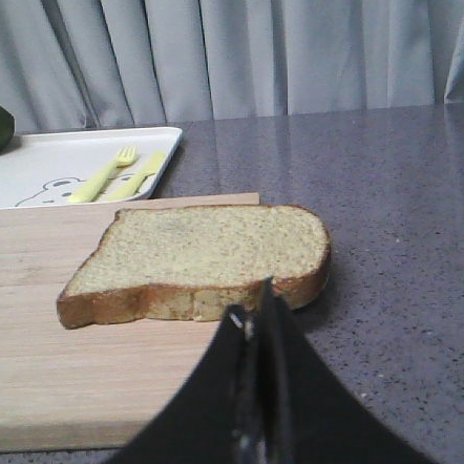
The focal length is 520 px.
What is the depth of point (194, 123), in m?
0.757
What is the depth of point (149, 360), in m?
0.240
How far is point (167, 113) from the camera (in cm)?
77.8
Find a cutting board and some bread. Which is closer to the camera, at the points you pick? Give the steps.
Cutting board: at (9, 349), depth ≈ 25.6 cm
Bread: at (204, 261), depth ≈ 28.5 cm
Depths: 25.6 < 28.5
Closer to the camera: cutting board
